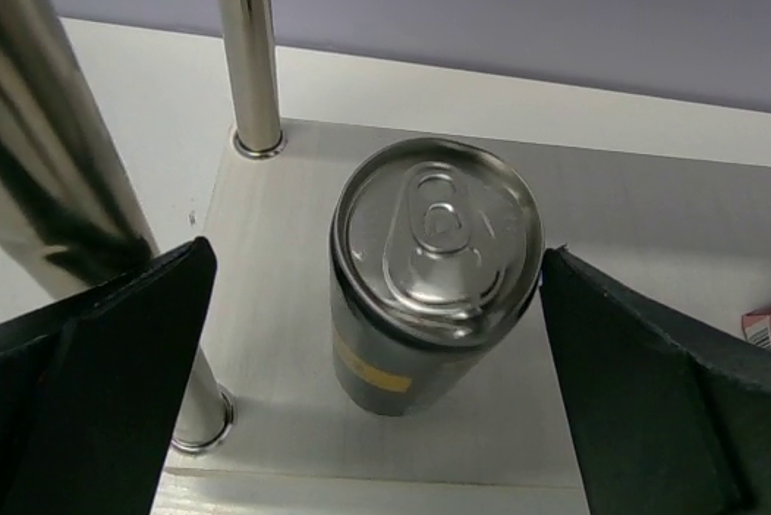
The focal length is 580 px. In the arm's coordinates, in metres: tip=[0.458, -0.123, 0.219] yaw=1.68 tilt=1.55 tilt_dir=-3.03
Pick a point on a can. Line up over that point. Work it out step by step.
Can: at (437, 229)
Spot straight below the gripper: (375, 258)
Error right in the picture ≈ 0.014 m
Error up in the picture ≈ 0.002 m
Picture right, in the arm's axes = (cos(yaw), sin(yaw)) = (cos(1.68), sin(1.68)) = (-0.109, 0.994)
Picture up, in the arm's axes = (-sin(yaw), cos(yaw)) = (-0.994, -0.109)
Move = error right × picture right + error up × picture up = 0.014 × (-0.109, 0.994) + 0.002 × (-0.994, -0.109) = (-0.004, 0.014) m
Target = tip + move = (0.458, -0.123) + (-0.004, 0.014) = (0.454, -0.109) m
Distance to move = √((-0.004)² + 0.014²) = 0.015 m
Lined up already (within 0.02 m)? 0.015 < 0.02, so yes
